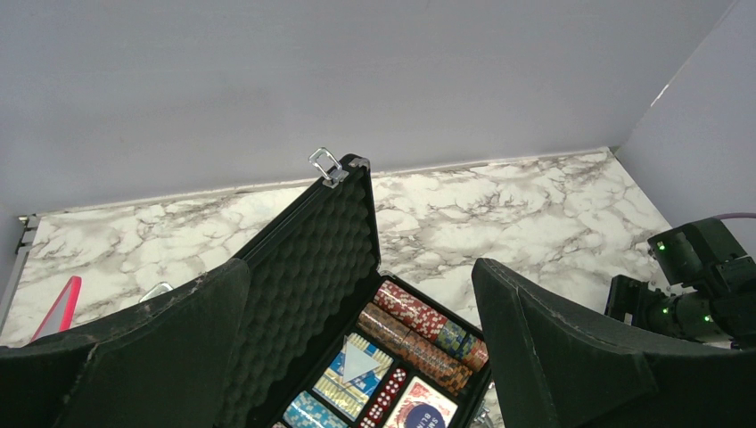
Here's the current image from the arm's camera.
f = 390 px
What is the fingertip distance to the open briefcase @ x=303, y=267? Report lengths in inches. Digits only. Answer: 11.5
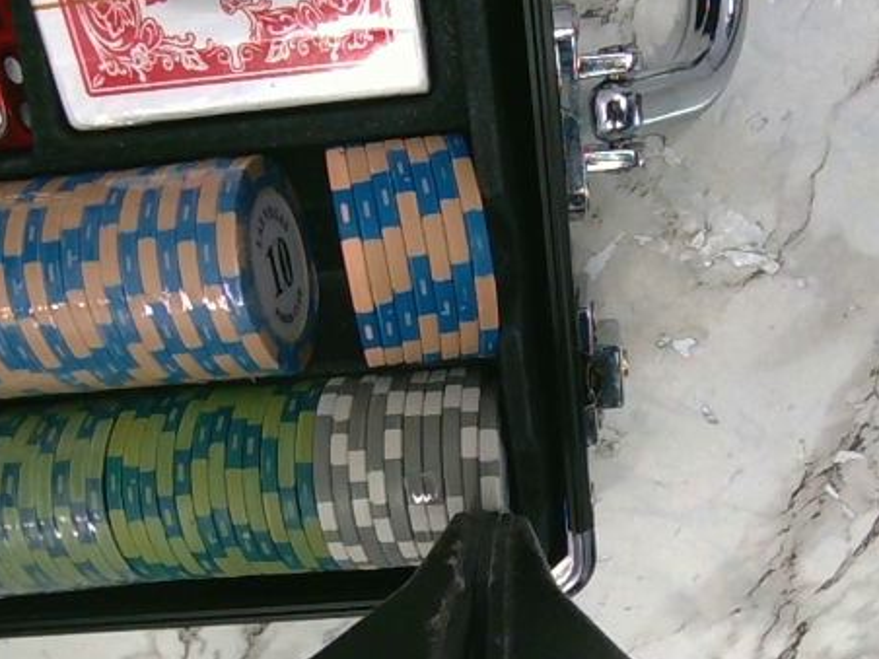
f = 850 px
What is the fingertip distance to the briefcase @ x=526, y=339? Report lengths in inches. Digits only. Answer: 1.4
